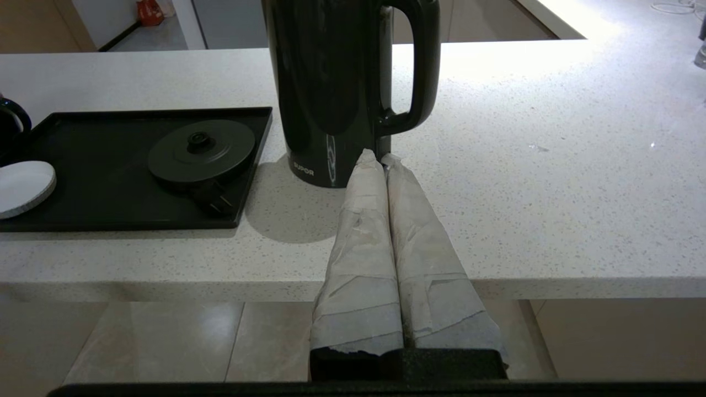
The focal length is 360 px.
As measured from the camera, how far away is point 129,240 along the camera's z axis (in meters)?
0.38

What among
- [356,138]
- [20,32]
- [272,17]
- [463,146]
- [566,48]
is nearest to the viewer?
[272,17]

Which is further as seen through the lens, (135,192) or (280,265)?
(135,192)

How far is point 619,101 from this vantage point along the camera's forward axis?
0.55m

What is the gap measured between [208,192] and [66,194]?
19.3 cm

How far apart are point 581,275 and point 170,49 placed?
3642mm

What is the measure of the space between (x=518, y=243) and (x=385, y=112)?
195 millimetres

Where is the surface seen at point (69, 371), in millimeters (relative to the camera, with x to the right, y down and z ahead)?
(-915, 537, 1136)

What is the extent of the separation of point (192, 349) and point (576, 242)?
119.6cm

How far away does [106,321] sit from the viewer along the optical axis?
124.0cm

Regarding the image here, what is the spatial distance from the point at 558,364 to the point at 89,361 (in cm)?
145.6

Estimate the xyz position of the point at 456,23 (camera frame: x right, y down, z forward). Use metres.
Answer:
(0.539, -0.954, 1.873)

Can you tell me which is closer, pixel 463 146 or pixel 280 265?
pixel 280 265

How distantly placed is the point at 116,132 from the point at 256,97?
21.5 centimetres

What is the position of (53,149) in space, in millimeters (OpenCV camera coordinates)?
(-431, -78, 505)

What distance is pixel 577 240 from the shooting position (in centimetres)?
36.5

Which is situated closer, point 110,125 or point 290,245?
point 290,245

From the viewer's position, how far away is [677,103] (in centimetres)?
53.4

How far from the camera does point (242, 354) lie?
1.16 metres

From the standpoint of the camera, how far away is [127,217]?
1.334 ft

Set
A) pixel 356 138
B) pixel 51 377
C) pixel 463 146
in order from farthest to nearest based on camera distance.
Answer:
pixel 51 377 → pixel 463 146 → pixel 356 138

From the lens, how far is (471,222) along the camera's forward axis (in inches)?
15.25

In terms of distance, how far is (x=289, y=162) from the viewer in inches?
17.66
